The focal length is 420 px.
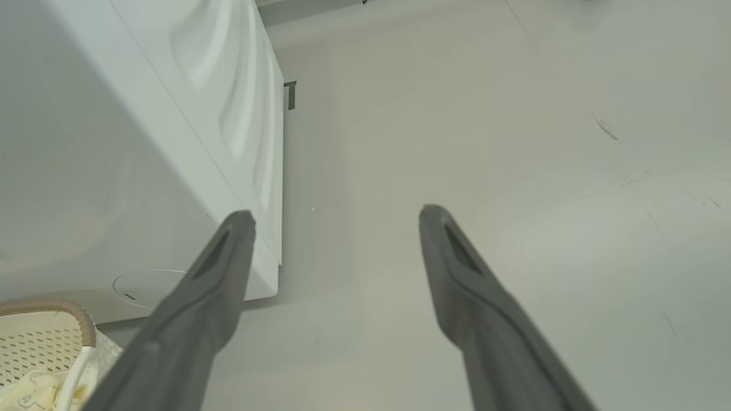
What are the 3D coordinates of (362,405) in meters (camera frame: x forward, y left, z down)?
(0.445, 0.004, 0.203)

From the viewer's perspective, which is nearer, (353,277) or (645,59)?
(353,277)

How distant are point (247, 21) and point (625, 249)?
1.853 feet

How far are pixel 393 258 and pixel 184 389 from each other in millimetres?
471

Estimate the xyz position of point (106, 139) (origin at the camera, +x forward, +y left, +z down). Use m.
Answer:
(0.272, 0.178, -0.045)

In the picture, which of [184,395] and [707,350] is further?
[707,350]

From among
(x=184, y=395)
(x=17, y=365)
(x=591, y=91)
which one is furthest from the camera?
(x=591, y=91)

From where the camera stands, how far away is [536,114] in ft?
2.070

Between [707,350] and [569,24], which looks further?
[569,24]

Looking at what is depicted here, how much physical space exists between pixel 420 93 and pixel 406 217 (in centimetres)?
25.1

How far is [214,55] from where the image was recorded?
1.352 feet

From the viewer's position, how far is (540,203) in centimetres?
54.7

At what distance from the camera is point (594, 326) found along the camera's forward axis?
1.492ft

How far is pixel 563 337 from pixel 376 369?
19.5 cm

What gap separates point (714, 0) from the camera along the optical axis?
27.89 inches

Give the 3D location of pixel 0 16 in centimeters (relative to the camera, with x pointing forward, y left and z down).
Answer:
(19.6, 19.4, -10.0)

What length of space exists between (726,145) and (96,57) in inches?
27.67

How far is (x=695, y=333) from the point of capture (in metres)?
0.434

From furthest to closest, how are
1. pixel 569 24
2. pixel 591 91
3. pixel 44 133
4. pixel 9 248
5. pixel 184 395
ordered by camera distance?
pixel 569 24 → pixel 591 91 → pixel 9 248 → pixel 44 133 → pixel 184 395

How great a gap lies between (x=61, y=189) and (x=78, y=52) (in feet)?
0.443

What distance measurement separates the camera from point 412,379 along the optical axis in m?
0.452

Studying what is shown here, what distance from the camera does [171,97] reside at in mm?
311

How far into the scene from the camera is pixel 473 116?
2.138ft
